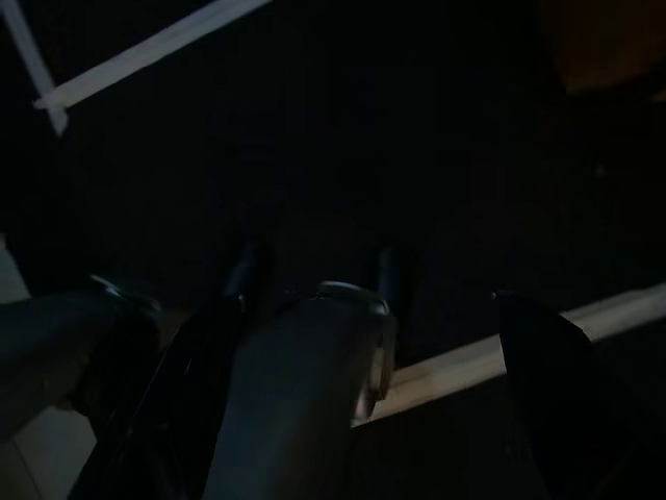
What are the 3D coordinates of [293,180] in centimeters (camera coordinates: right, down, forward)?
(-6.0, -10.0, 66.2)

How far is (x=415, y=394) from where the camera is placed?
62.4cm

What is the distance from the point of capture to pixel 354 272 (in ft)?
2.123

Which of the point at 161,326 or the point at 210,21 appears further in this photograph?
the point at 210,21

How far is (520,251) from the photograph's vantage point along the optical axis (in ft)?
1.968

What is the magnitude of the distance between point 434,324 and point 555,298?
172 millimetres

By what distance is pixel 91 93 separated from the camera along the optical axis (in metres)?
0.705

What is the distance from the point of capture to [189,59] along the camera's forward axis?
0.676 m

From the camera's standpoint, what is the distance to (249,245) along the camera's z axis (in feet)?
2.231

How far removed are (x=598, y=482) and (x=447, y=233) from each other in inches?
22.46

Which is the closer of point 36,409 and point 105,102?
point 36,409

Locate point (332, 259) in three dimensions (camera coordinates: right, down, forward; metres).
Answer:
(0.001, 0.024, 0.653)

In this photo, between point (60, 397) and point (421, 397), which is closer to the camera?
point (60, 397)

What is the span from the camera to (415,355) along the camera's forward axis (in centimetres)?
62.5

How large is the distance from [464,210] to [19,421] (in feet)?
1.800

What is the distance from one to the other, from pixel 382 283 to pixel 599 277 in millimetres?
300

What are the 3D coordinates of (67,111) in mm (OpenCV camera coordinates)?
(-450, -225, 713)

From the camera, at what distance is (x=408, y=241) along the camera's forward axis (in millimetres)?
630

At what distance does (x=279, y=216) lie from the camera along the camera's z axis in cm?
66.9

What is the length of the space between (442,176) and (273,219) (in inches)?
10.59

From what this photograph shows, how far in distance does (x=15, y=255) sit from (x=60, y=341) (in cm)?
61.6
